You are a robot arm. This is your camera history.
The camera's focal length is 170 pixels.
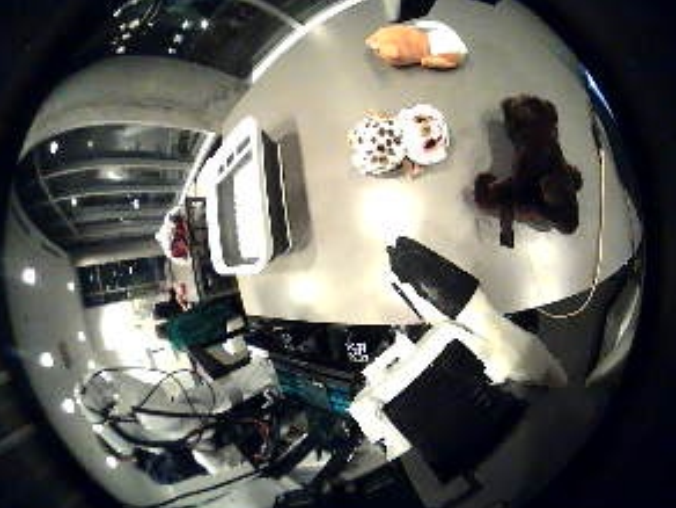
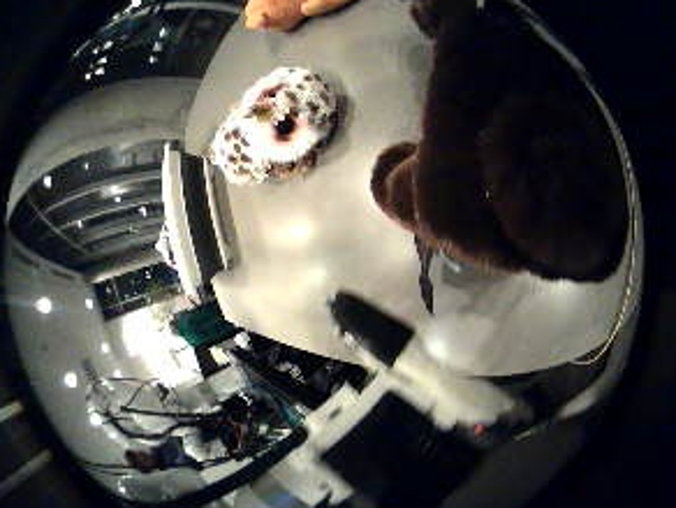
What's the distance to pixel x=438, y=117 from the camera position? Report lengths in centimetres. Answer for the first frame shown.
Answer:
The distance from the camera to pixel x=438, y=117 is 19.4 centimeters.
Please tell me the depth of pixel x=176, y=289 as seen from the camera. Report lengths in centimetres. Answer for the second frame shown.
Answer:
Seen from the camera, pixel x=176, y=289 lies at a depth of 473.0 centimeters.
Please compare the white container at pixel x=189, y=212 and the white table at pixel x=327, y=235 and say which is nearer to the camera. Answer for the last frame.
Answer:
Between the white container at pixel x=189, y=212 and the white table at pixel x=327, y=235, the lens is nearest to the white table.
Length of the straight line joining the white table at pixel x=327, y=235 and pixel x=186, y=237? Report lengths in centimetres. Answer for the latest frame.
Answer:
In the real scene, the white table at pixel x=327, y=235 and pixel x=186, y=237 are separated by 30.5 centimeters, point to point.
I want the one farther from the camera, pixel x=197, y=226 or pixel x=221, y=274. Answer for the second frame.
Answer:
Out of pixel x=197, y=226 and pixel x=221, y=274, the one further from the camera is pixel x=221, y=274.
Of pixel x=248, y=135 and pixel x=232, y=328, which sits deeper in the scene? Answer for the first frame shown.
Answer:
Between pixel x=248, y=135 and pixel x=232, y=328, the greater distance from the camera belongs to pixel x=232, y=328.
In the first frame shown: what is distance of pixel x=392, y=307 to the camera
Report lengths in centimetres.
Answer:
Looking through the camera, pixel x=392, y=307 is about 32.2 centimeters away.
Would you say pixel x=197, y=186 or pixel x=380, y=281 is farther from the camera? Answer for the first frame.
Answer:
Of pixel x=197, y=186 and pixel x=380, y=281, the more distant from the viewpoint is pixel x=197, y=186.
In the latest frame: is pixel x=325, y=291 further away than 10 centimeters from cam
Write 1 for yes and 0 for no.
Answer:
1
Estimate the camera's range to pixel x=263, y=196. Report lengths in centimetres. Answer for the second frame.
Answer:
Measured from the camera, pixel x=263, y=196 is 25.4 centimeters away.
